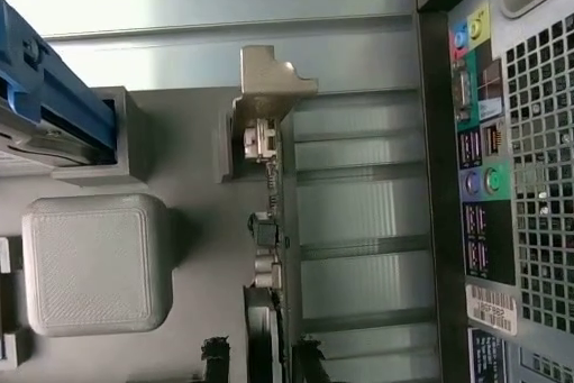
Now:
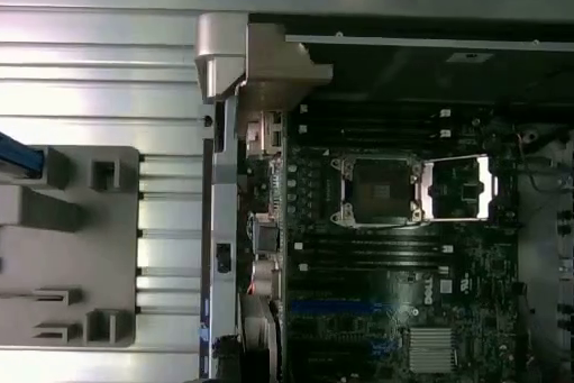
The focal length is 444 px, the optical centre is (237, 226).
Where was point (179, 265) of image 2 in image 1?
[382, 310]
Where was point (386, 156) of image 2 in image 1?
out of view
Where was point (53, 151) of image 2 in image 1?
[131, 103]
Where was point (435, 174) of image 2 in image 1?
out of view
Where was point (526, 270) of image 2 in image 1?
out of view
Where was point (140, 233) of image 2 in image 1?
[303, 254]
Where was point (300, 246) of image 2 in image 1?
out of view
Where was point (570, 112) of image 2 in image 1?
out of view
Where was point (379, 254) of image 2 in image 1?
out of view
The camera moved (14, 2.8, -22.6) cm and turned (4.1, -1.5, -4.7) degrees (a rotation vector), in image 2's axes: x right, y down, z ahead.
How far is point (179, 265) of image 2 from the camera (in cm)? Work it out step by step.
Match in image 1: (382, 310)
Lens distortion: small
Without the rotation = (382, 310) rotated by (-4.1, 1.5, 4.7) degrees = (389, 357)
Shift in x = 389 − 179 = 210 px
Pixels from centre = 389 − 237 = 152 px
Depth = (focal length × move right − pixels from centre × move ahead) ÷ shift = (444 × 14 − 152 × (-22.6)) ÷ 210 = (6216 − (-3435.2)) ÷ 210 = 9651.2 ÷ 210 = 46.0 cm
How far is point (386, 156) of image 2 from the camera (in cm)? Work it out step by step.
Match in image 1: out of view, so can't triangulate
Depth ≈ 44.9 cm
